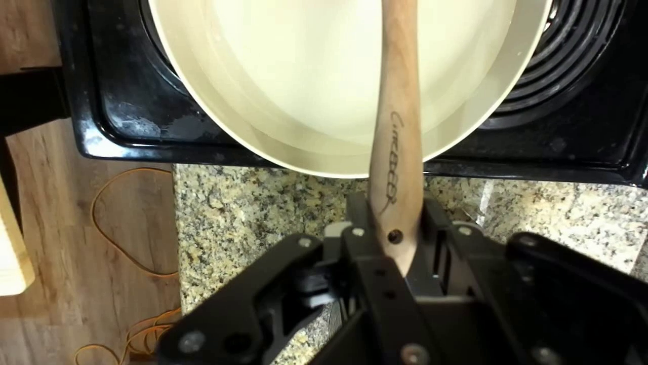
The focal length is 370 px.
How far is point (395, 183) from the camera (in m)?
0.16
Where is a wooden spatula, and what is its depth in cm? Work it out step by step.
Position in the image: (397, 155)
Edges: (374, 138), (420, 138)
Size in the image = 420 - 374 = 46 px
Real size: about 2.0 cm
Distance from the camera = focal length * real size / size in the image = 370 * 2.0 / 46 = 16.1 cm
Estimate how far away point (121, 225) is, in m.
1.40
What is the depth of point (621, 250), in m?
0.50
